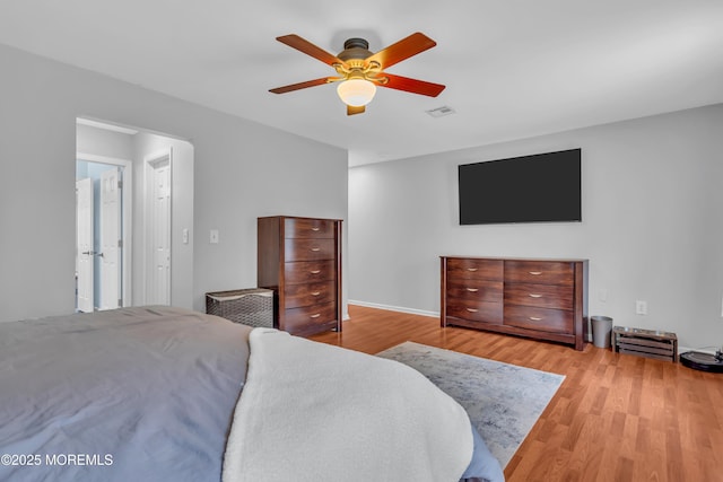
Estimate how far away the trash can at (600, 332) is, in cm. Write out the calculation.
Endpoints: (601, 315), (601, 348)
Actual size ≈ 31.7 cm
Size in the image = 348 − 315 = 33 px
Focal length ≈ 370 px
Depth = focal length × actual size ÷ size in the image = 370 × 31.7 ÷ 33 = 355.4 cm
